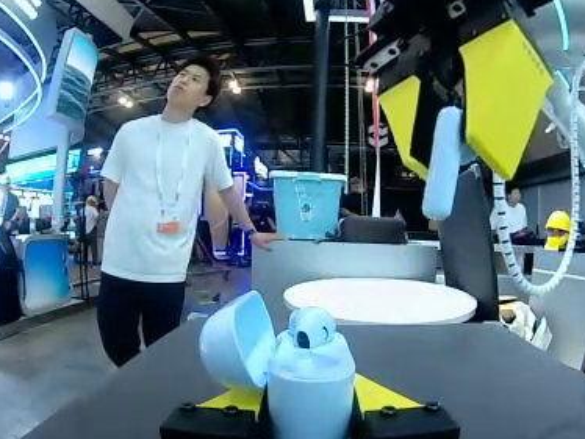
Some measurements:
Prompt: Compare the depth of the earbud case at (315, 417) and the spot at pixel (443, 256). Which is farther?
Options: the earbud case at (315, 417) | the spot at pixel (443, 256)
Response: the spot at pixel (443, 256)

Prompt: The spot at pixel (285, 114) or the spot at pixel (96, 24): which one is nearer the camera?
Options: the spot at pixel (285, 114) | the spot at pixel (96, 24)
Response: the spot at pixel (96, 24)

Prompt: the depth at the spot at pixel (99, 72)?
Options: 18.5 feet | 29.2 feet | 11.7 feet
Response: 18.5 feet

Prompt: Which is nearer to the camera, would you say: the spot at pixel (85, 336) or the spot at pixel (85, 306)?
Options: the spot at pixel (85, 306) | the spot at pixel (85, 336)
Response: the spot at pixel (85, 336)

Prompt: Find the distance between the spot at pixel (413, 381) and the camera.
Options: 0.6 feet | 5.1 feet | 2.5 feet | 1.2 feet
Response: 1.2 feet

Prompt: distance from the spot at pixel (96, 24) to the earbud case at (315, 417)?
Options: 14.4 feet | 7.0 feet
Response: 14.4 feet

